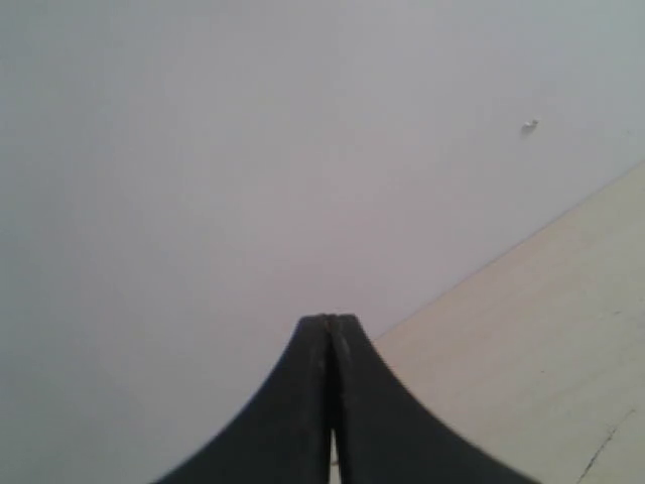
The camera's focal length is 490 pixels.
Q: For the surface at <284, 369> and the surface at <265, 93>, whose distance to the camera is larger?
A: surface at <265, 93>
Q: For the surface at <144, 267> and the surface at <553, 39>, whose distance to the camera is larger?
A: surface at <144, 267>
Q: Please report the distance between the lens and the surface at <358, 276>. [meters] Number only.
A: 0.687
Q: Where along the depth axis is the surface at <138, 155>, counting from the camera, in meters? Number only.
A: 0.637
